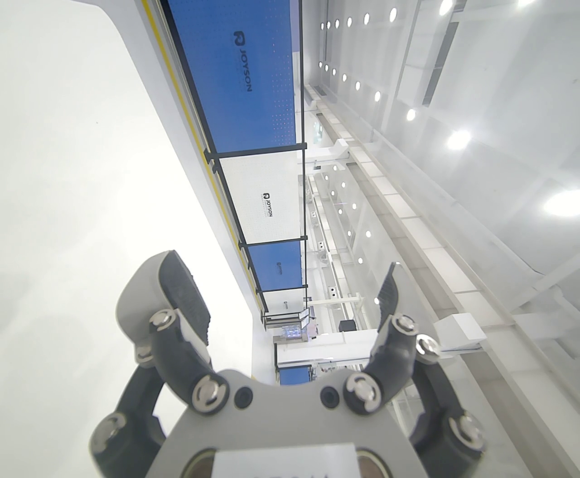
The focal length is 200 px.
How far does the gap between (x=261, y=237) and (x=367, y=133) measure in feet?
16.057

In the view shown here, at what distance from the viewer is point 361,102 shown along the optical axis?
555.3cm

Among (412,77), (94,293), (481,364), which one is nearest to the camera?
(94,293)

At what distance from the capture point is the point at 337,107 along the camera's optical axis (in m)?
6.602

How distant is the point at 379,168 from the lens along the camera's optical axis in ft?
16.455

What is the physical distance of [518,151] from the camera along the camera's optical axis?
257.1cm

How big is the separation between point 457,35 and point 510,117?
1.703m

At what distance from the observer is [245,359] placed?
0.782 m

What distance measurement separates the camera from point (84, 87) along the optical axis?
20.6 cm

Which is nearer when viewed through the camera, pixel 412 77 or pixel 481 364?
pixel 481 364

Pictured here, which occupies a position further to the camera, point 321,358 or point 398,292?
point 321,358

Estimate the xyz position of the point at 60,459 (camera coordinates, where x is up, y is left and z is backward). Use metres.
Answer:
(-0.182, 0.191, -0.170)

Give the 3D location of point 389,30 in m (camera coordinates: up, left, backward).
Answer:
(4.652, -2.267, -4.379)

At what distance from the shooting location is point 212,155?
6.035 ft

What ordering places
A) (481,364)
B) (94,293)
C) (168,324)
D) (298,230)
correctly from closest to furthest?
(168,324) → (94,293) → (298,230) → (481,364)

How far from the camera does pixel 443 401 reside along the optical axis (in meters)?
0.066

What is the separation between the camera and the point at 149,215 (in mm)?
295

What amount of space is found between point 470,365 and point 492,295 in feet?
3.419

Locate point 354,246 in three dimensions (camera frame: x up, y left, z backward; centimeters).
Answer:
(-8.4, -187.3, -544.3)

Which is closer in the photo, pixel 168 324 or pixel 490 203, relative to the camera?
pixel 168 324

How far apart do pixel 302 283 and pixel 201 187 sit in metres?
1.837

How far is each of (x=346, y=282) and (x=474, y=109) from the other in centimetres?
383.9

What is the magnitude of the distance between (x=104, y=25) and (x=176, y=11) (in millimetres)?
1682
